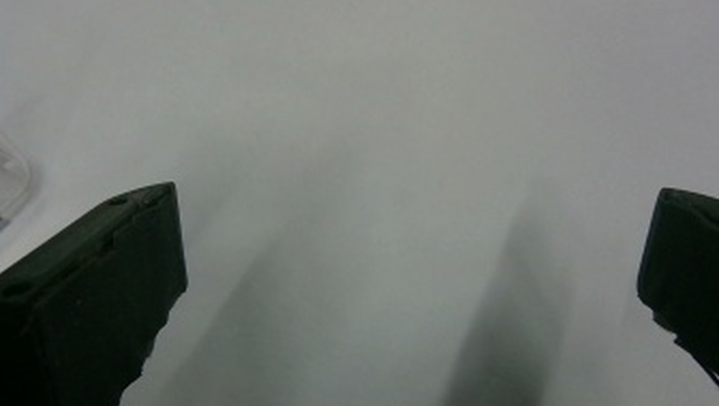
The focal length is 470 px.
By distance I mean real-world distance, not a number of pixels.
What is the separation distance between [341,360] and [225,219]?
0.046 meters

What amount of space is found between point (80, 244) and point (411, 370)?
0.249 ft

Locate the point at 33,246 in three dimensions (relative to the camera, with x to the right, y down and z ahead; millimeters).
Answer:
(-78, 10, 112)

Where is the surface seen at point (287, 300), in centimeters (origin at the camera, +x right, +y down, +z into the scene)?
(-1.7, 2.4, 11.4)

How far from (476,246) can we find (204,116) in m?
0.086

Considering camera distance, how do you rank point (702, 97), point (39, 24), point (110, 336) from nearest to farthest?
1. point (110, 336)
2. point (39, 24)
3. point (702, 97)

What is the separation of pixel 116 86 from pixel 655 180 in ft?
0.556

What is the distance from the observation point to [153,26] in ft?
0.486

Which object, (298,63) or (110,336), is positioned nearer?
(110,336)

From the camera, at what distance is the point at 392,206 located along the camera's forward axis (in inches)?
5.11

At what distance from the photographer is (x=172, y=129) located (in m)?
0.132

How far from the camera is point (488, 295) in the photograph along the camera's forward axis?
0.122m

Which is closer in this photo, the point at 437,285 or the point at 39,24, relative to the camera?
the point at 437,285

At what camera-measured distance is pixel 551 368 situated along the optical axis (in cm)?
11.5

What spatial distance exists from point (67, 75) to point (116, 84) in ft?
0.046

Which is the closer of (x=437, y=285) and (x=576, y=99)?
(x=437, y=285)

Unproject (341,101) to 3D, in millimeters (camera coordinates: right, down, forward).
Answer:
(-6, -32, 145)

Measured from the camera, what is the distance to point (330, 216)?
126 millimetres

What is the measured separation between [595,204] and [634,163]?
24 millimetres

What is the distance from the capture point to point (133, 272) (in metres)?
0.076

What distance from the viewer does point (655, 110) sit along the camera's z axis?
162 millimetres

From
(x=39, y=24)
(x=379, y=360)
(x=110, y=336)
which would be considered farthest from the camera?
(x=39, y=24)

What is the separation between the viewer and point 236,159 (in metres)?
0.130
